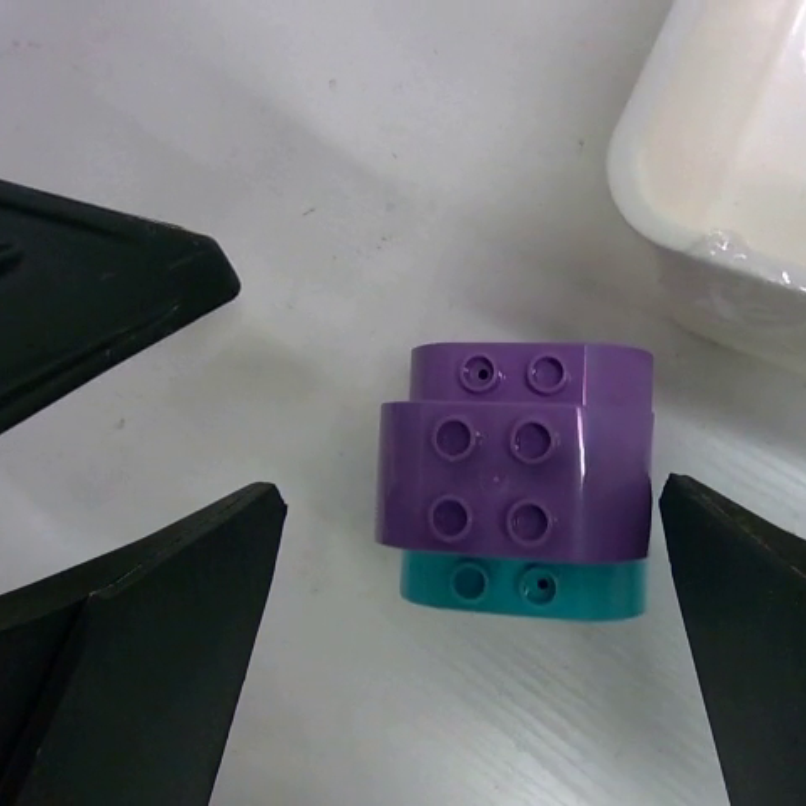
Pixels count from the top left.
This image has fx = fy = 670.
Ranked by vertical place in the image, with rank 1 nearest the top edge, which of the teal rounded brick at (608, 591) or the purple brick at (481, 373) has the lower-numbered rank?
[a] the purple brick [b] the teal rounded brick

a

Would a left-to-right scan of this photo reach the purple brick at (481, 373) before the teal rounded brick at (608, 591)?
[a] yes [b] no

a

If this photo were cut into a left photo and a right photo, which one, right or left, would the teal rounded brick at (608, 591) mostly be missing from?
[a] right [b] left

b

